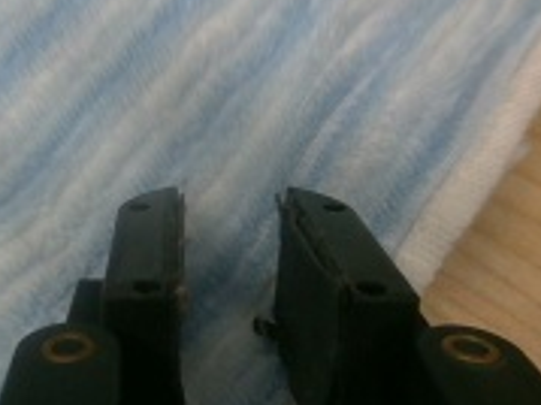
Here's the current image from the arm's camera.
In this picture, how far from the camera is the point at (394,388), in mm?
It's about 77 mm away.
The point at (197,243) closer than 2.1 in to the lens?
no
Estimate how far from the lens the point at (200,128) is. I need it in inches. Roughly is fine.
5 in, roughly.
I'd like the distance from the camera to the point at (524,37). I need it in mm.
The depth is 134 mm.
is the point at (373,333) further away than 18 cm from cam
no
